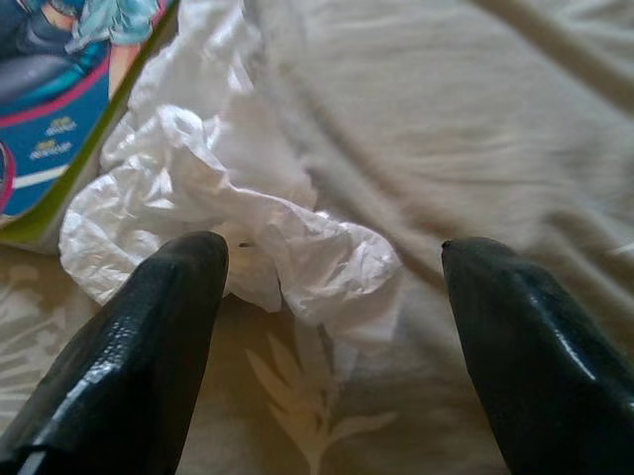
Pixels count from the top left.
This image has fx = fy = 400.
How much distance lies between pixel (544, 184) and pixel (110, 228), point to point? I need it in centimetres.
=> 15.5 centimetres.
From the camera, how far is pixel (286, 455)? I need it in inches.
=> 4.7 inches.
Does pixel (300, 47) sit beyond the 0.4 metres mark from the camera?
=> No.
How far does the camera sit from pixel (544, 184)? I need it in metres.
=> 0.152 metres.
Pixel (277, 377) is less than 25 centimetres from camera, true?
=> Yes.
